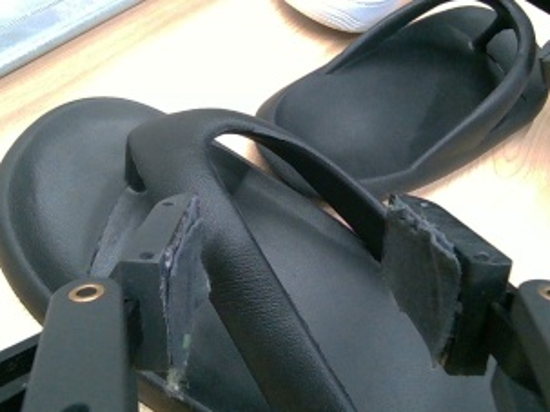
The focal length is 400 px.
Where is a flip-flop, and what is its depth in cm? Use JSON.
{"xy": [431, 88], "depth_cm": 26.3}
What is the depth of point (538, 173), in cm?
27.6
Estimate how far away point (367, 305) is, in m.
0.170
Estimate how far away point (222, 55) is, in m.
0.262
